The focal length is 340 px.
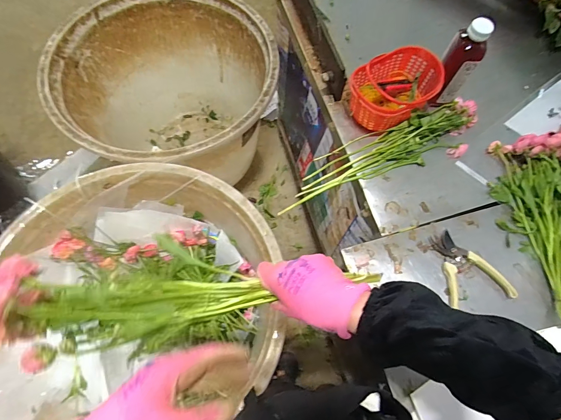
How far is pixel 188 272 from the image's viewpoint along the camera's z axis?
1.134 meters

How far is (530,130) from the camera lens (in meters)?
0.823

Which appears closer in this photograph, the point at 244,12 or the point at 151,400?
the point at 151,400

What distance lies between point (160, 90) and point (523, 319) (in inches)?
64.50

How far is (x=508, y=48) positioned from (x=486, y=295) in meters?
0.742

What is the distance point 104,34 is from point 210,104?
1.806ft

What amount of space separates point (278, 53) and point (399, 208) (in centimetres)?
73.6

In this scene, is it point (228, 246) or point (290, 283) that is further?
point (228, 246)

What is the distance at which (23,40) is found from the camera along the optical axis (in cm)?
195.1

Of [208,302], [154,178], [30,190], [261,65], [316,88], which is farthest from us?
[30,190]

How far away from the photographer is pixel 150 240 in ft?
3.717

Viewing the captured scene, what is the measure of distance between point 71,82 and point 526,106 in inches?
55.48

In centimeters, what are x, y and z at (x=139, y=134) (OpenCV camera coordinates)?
(-68.8, -36.9, 169.2)

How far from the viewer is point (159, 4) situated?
1329mm

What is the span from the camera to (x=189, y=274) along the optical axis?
1134 mm

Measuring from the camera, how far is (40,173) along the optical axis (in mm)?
1603

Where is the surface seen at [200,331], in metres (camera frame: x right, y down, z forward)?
(-0.251, 0.382, 1.078)

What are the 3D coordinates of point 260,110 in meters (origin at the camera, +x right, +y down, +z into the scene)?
(-0.060, -0.310, 1.054)

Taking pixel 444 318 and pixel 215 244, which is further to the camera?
pixel 215 244

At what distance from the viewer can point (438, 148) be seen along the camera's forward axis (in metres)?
0.747

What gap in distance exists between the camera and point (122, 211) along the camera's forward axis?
41.69 inches

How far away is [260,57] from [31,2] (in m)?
1.742

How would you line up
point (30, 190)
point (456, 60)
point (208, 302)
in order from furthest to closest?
point (30, 190) > point (456, 60) > point (208, 302)
